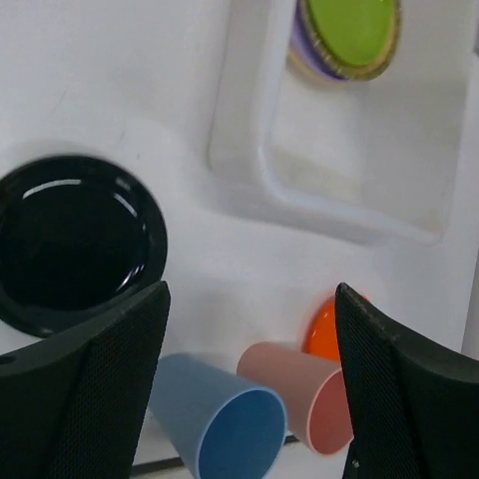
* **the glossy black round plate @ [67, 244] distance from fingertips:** 233 mm
